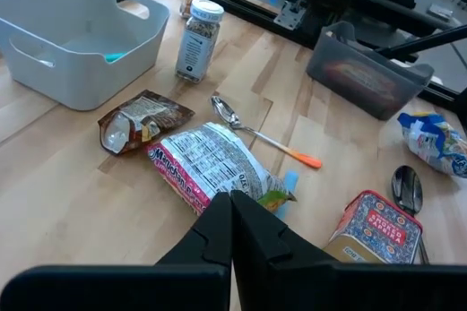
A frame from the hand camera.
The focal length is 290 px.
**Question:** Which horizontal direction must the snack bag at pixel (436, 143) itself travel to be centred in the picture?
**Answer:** left

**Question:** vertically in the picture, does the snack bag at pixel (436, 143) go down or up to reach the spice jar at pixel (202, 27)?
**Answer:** up

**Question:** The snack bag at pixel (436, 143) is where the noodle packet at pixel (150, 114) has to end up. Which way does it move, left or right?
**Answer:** right

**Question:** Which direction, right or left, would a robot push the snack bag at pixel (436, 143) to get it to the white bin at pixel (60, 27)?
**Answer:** left

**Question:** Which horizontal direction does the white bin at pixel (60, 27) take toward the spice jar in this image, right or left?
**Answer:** right

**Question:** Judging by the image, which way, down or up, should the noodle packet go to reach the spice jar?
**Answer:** up

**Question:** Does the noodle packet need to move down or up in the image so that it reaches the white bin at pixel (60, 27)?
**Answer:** up

